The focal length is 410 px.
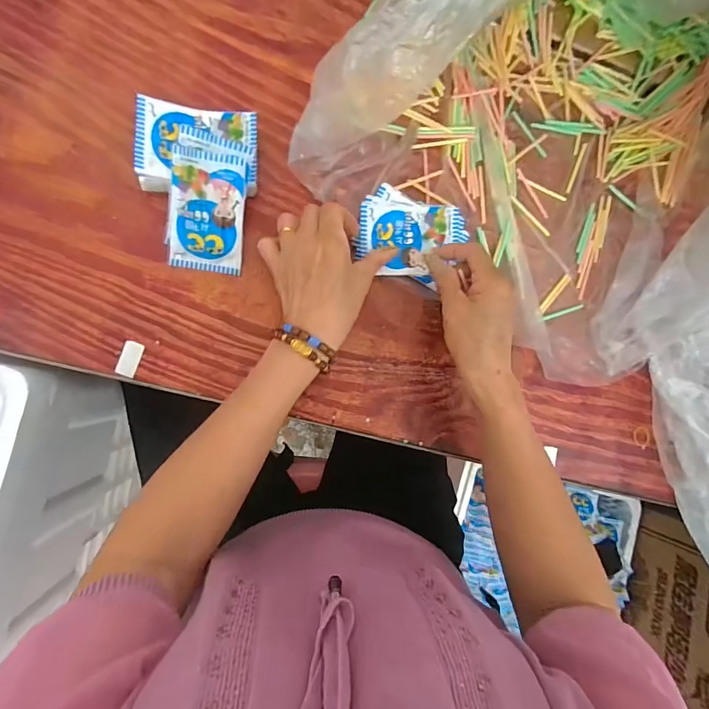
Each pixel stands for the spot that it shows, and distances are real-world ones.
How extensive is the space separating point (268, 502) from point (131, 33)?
1.732 feet

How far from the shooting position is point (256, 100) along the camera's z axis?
1.365 ft

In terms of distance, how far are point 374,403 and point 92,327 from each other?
0.910ft

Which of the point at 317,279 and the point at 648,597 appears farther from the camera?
the point at 648,597

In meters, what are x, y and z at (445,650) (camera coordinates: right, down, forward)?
(0.047, 0.151, 0.208)

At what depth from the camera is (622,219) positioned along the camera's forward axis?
1.538 feet

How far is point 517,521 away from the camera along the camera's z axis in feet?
1.144

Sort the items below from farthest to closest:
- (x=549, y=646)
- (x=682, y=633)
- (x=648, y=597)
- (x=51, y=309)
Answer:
(x=648, y=597) > (x=682, y=633) > (x=51, y=309) > (x=549, y=646)

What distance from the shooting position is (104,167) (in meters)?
0.385

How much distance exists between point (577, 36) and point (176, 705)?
2.177 ft

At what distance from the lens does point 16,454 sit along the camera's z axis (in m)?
0.363

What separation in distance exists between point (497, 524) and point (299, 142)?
0.364 m

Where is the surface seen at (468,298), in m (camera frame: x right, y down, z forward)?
(0.100, -0.049, 0.356)

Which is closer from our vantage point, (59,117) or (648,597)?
(59,117)

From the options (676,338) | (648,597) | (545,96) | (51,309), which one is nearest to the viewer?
(51,309)

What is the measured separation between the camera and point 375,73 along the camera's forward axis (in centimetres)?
27.2

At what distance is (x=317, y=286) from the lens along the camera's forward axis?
0.337m

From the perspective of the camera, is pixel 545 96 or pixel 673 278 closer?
pixel 673 278

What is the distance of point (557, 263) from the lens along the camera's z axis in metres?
0.453

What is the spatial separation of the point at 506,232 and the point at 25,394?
1.602 feet

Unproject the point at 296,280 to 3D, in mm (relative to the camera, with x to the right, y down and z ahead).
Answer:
(-50, -64, 350)

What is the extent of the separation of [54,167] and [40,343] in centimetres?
16.4

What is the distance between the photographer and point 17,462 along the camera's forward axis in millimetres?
368
